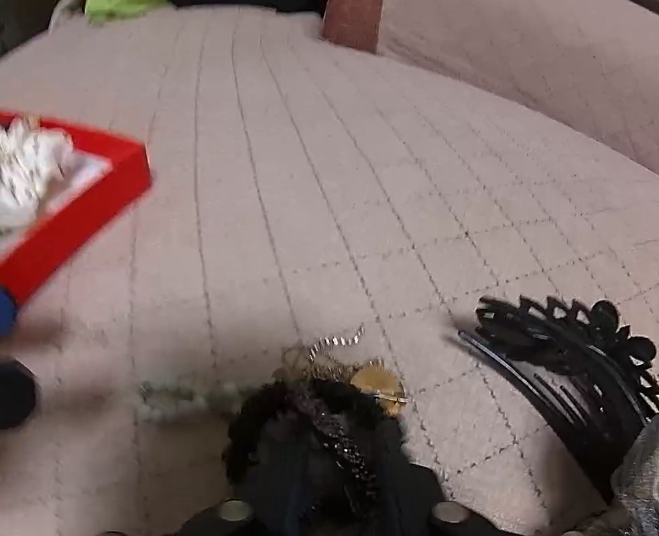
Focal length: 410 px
camera range to the spot at (261, 54) (centimeters): 40.1
the black comb camera range (centimeters): 13.7
camera depth of the black scrunchie (centimeters): 12.3
